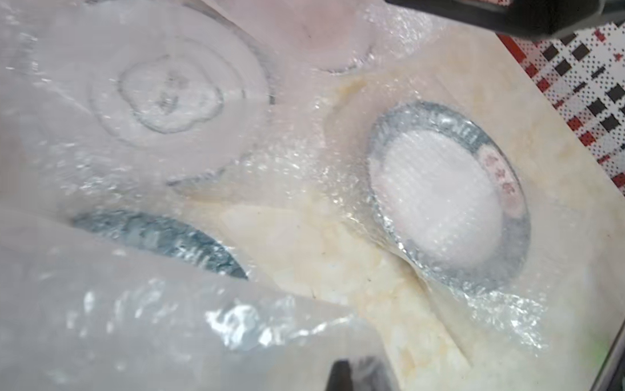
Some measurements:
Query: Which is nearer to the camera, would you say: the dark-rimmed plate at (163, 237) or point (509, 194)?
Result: the dark-rimmed plate at (163, 237)
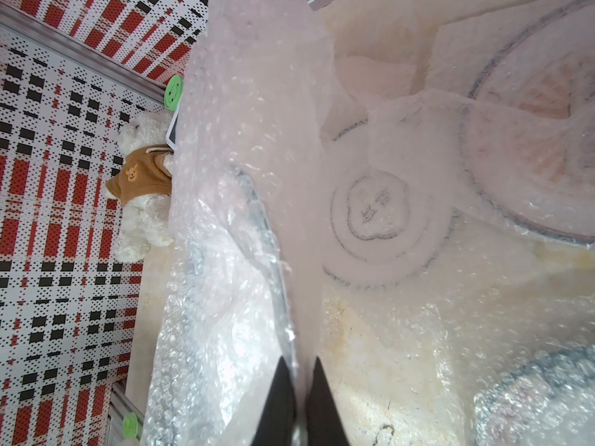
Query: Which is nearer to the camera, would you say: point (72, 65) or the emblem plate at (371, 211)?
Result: the emblem plate at (371, 211)
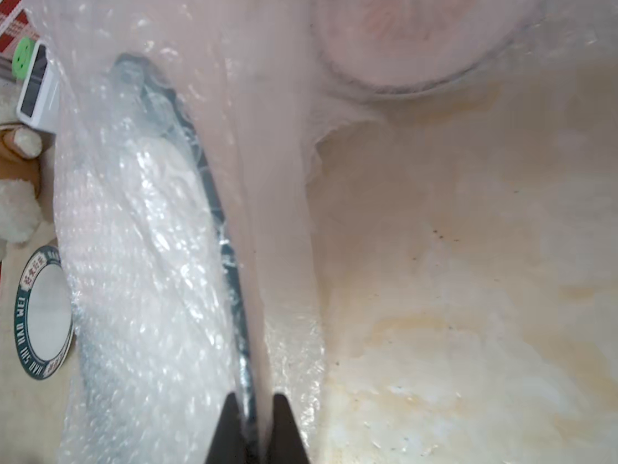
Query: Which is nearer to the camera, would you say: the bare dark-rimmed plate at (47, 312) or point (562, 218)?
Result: point (562, 218)
